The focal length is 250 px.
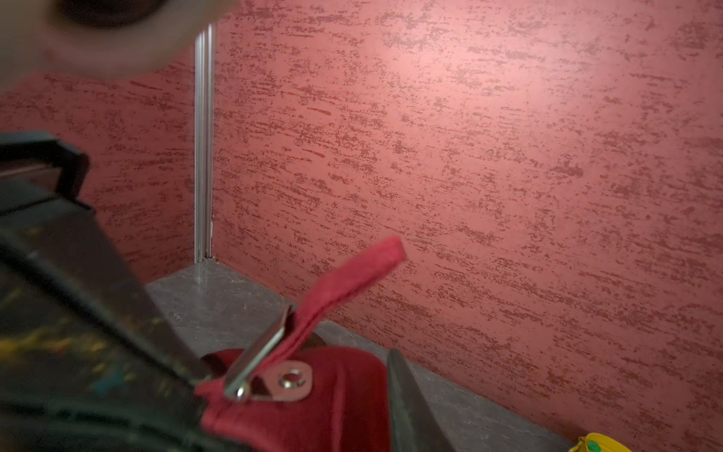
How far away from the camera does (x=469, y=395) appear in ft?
1.781

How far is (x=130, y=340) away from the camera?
6.2 cm

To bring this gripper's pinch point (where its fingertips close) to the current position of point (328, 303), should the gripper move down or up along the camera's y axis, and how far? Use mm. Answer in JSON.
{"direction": "up", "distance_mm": 25}

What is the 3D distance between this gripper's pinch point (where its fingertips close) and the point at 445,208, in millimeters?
443

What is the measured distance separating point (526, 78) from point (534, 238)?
0.810 feet

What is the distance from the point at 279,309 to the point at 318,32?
608 millimetres

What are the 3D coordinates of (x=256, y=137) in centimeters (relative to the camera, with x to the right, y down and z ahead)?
(-26.1, -20.3, 66.0)

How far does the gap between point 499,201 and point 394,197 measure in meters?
0.193

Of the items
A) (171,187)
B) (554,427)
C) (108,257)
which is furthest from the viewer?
(171,187)

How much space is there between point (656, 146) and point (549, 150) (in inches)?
4.99

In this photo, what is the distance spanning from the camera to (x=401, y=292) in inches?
22.69

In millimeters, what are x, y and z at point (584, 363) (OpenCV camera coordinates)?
(410, 239, 456)

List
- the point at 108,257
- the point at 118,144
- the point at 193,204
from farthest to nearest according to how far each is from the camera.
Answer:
1. the point at 193,204
2. the point at 118,144
3. the point at 108,257

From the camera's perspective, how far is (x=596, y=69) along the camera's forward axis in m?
0.371

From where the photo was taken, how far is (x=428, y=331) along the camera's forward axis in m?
0.567

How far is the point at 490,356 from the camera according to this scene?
20.52 inches

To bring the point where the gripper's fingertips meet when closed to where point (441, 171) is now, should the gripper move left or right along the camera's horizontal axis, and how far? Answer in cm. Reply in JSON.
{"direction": "right", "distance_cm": 16.1}

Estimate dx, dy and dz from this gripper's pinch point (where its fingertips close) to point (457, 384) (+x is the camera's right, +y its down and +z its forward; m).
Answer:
(0.222, 0.286, 0.466)

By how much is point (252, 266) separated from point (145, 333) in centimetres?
76.3

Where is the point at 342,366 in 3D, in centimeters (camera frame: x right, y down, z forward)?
(-0.5, 4.4, 8.3)

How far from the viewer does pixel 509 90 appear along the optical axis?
16.38 inches

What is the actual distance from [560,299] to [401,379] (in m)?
0.516

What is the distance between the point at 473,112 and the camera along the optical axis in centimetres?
44.2

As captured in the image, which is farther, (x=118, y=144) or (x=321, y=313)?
(x=118, y=144)

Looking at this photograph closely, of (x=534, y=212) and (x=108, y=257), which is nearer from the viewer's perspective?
(x=108, y=257)

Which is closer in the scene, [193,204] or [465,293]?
[465,293]

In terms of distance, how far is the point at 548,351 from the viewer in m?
0.475
